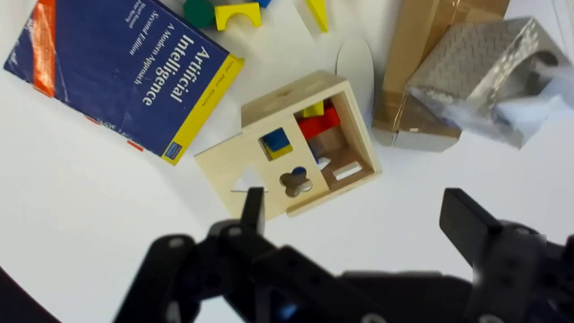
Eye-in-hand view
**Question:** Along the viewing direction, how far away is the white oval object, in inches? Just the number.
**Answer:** 20.4

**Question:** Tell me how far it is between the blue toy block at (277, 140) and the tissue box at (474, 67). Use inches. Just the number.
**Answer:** 9.9

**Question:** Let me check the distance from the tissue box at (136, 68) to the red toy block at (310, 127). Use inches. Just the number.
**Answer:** 10.1

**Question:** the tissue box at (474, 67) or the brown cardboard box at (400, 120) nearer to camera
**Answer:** tissue box

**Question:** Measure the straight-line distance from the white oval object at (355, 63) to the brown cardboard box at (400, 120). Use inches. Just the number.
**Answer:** 4.5

